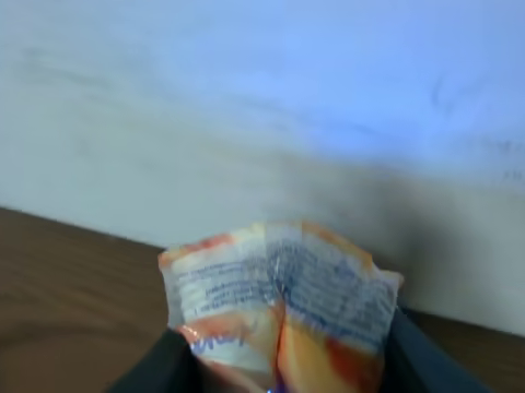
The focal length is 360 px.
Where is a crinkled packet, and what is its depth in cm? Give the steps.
Location: (282, 295)
Opposite edges: (170, 307), (394, 307)
Size in pixels = 394 - 170 = 224 px
Real size ≈ 4.3 cm
Depth = focal length * real size / size in pixels = 360 * 4.3 / 224 = 6.9 cm
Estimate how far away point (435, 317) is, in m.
0.240
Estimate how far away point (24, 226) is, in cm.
28.5
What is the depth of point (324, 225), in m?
0.201
